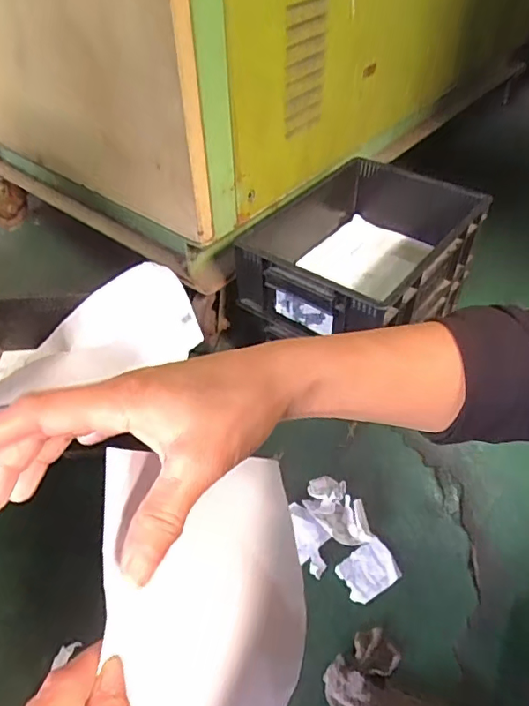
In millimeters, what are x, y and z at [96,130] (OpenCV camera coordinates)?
(-229, -303, 711)

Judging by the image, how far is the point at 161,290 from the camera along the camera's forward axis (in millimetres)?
784

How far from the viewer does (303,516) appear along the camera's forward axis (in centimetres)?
67.3

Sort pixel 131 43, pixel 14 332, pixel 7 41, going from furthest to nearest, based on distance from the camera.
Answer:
1. pixel 14 332
2. pixel 7 41
3. pixel 131 43

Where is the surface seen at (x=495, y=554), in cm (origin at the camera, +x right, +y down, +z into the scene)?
(29.1, 25.3, 65.6)

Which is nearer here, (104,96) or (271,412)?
(271,412)

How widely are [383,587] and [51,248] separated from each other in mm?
983

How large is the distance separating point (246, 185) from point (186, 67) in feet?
0.662

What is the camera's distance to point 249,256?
726mm

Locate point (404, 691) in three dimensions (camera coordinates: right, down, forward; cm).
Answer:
(14.4, 34.8, 53.6)

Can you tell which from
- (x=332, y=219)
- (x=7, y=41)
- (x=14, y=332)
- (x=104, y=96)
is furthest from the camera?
(x=332, y=219)

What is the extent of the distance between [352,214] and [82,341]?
502mm

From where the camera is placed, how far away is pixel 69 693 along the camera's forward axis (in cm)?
19.4

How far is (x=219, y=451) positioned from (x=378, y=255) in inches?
30.01

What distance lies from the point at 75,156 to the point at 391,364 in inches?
27.02

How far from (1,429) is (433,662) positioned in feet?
1.776

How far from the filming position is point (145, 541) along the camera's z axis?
8.28 inches

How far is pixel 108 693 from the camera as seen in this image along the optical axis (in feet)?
0.666

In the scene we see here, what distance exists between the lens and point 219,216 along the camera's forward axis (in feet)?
2.464

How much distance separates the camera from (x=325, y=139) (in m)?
1.166

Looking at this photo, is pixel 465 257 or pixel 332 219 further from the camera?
pixel 332 219

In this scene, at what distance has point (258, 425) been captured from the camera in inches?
9.13
